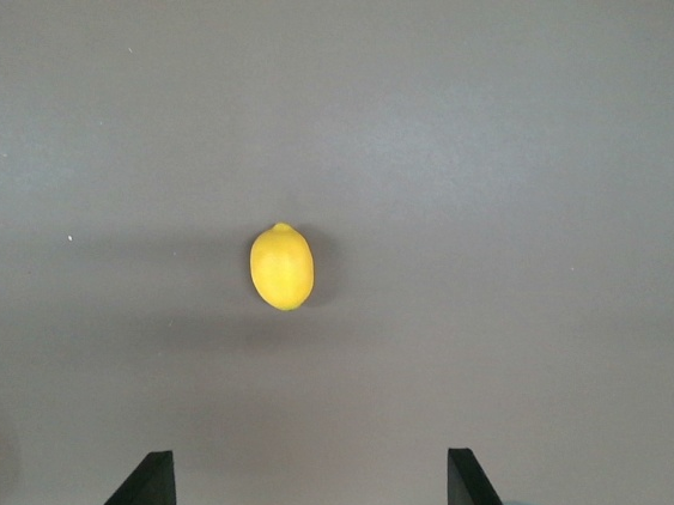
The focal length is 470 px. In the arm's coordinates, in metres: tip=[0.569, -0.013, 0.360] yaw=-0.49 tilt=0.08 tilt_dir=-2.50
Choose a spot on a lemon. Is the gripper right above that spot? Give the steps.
Lemon: at (281, 256)
Going straight down, the gripper lands at: (340, 280)
Error right in the picture ≈ -0.057 m
Error up in the picture ≈ 0.034 m
Picture right, in the arm's axes = (cos(yaw), sin(yaw)) = (cos(-0.49), sin(-0.49)) = (0.882, -0.471)
Picture up, in the arm's axes = (-sin(yaw), cos(yaw)) = (0.471, 0.882)
Move = error right * picture right + error up * picture up = -0.057 * (0.882, -0.471) + 0.034 * (0.471, 0.882) = (-0.034, 0.057) m
Target = tip + move = (0.569, -0.013) + (-0.034, 0.057) = (0.535, 0.044) m
Distance to move = sqrt((-0.034)^2 + 0.057^2) = 0.066 m
Lined up (within 0.02 m)? 0.066 >= 0.02, so no
